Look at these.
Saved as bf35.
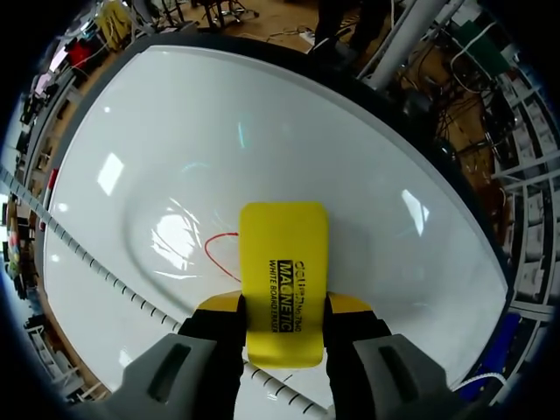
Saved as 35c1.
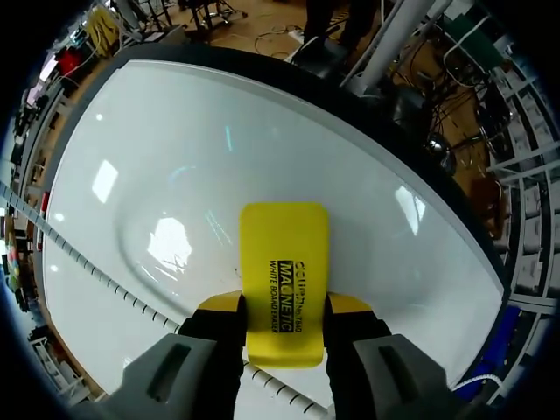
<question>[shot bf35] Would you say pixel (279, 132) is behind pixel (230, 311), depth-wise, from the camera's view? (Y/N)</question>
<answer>Y</answer>
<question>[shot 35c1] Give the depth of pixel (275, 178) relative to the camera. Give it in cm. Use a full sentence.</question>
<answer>From the lens, pixel (275, 178) is about 12.9 cm away.</answer>
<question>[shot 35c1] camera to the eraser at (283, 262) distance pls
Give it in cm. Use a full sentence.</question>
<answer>The picture puts the eraser at (283, 262) at a depth of 9.1 cm.</answer>
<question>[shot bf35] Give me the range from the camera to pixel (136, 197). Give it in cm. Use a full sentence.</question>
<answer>Pixel (136, 197) has a depth from the camera of 12.4 cm.</answer>
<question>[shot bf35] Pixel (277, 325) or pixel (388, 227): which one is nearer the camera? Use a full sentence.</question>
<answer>Between pixel (277, 325) and pixel (388, 227), the one that comes first in depth is pixel (277, 325).</answer>
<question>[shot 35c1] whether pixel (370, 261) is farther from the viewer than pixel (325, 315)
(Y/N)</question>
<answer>Y</answer>
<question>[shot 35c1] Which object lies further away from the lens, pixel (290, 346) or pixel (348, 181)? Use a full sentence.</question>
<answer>Comparing pixel (290, 346) with pixel (348, 181), the object at greater depth is pixel (348, 181).</answer>
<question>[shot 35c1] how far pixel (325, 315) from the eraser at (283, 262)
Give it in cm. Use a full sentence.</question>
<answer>The estimated distance from the eraser at (283, 262) to pixel (325, 315) is 3.8 cm.</answer>
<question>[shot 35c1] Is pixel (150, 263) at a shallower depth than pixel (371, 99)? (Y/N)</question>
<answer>Y</answer>
